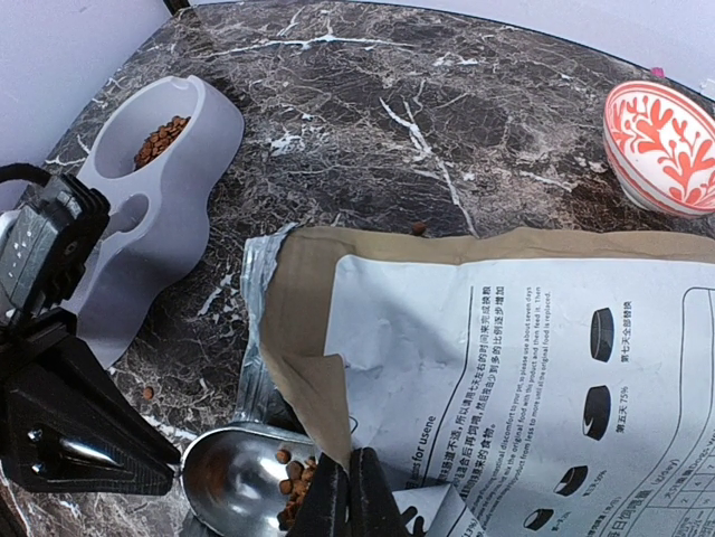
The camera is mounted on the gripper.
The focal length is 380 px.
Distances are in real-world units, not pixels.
* **dist point x=632, y=324 to point x=277, y=123:** 318 millimeters.
* **point x=505, y=335 camera depth:** 126 millimeters.
* **nearer of point x=277, y=123 and point x=596, y=383:** Point x=596, y=383.
* **larger camera distance point x=632, y=324 or point x=253, y=192:** Point x=253, y=192.
* **camera range to point x=142, y=92:** 330 millimeters.
* **viewer distance to point x=320, y=394:** 117 millimeters.
